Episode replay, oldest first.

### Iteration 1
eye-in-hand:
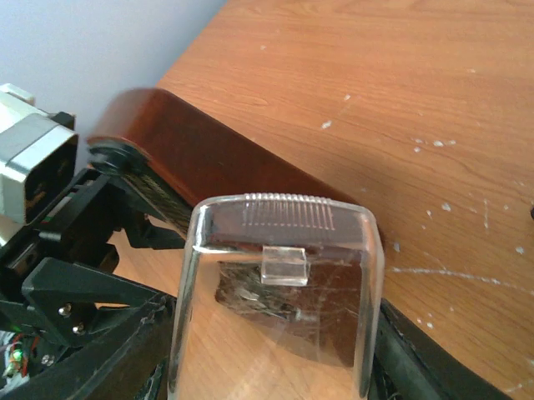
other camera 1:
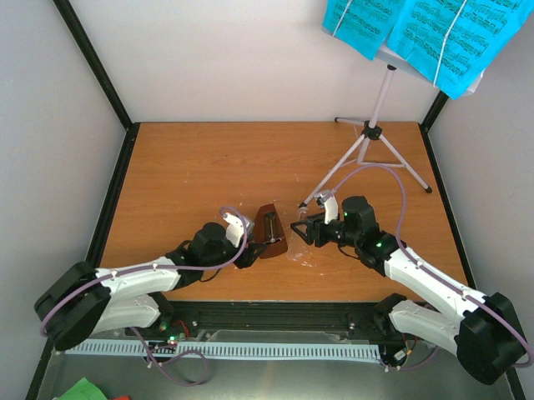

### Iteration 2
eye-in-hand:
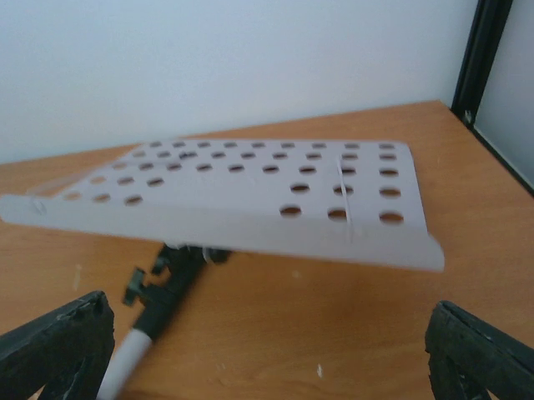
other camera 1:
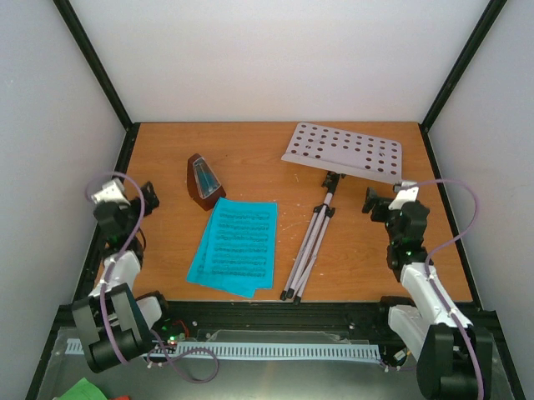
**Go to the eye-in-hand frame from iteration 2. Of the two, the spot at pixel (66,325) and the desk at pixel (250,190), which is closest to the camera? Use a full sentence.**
Weighing the spot at pixel (66,325) against the desk at pixel (250,190) for camera distance, the nearer is the spot at pixel (66,325).

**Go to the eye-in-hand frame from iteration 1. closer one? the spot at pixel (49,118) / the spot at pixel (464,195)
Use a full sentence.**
The spot at pixel (49,118) and the spot at pixel (464,195) differ in depth, and the closer of them is the spot at pixel (49,118).

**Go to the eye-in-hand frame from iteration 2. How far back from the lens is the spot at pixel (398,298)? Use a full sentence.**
From the lens, the spot at pixel (398,298) is about 277 mm away.

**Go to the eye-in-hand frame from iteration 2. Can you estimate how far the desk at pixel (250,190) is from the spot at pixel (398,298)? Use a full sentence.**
The estimated distance from the desk at pixel (250,190) to the spot at pixel (398,298) is 170 mm.

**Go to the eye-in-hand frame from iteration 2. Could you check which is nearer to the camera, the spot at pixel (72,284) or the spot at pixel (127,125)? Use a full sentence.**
For the spot at pixel (72,284) versus the spot at pixel (127,125), closer to the camera is the spot at pixel (72,284).

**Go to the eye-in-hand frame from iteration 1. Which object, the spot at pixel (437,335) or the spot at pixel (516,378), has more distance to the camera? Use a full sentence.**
Of the spot at pixel (437,335) and the spot at pixel (516,378), the one sitting further away is the spot at pixel (437,335).

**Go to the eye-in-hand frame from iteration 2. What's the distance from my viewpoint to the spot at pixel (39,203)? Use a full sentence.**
The distance from the camera to the spot at pixel (39,203) is 305 mm.

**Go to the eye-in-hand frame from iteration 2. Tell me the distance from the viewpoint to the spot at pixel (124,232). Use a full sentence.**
From where the picture was taken, the spot at pixel (124,232) is about 275 mm away.

